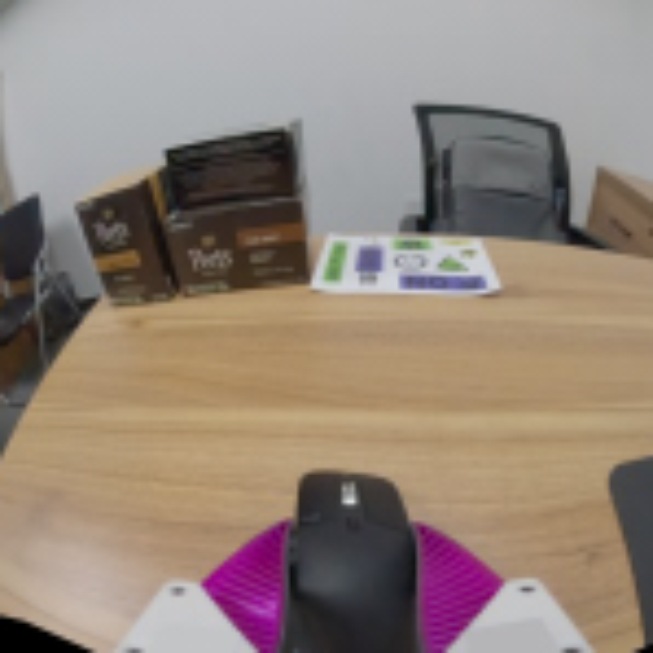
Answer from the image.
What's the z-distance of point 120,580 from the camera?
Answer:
174 mm.
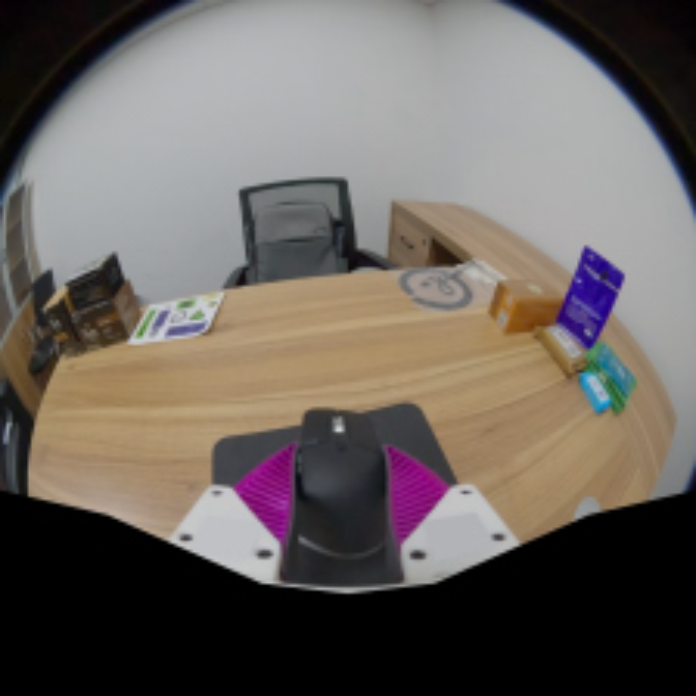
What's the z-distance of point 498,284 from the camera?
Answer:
436 mm.
